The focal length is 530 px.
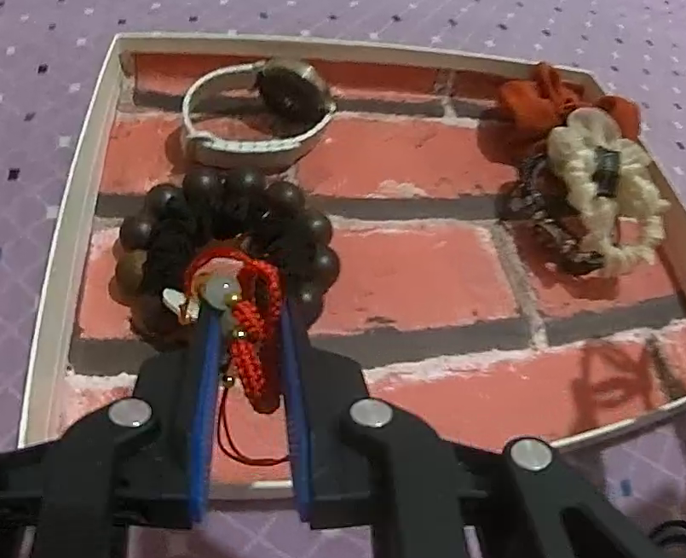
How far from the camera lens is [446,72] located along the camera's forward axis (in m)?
0.322

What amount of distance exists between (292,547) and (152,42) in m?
0.267

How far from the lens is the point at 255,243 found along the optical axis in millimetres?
209

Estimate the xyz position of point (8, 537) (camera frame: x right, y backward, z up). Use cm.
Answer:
(-4.4, -5.8, -4.0)

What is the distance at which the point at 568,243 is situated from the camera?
25.7 centimetres

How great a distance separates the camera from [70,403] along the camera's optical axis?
177 millimetres

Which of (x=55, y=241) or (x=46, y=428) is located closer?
(x=46, y=428)

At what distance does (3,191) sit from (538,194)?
27.9 cm

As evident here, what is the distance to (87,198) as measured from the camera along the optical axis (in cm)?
21.5

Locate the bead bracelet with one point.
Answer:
(229, 251)

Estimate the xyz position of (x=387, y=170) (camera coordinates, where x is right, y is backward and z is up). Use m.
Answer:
(0.025, -0.283, 0.059)

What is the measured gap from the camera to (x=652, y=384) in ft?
0.781

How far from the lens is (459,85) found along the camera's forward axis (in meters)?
0.332

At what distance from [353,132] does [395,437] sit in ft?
0.800

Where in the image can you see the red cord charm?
(246, 337)

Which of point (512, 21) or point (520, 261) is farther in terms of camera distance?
point (512, 21)

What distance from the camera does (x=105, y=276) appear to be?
0.211 metres

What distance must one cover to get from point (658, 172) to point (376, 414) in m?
0.301

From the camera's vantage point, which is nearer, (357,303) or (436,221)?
(357,303)
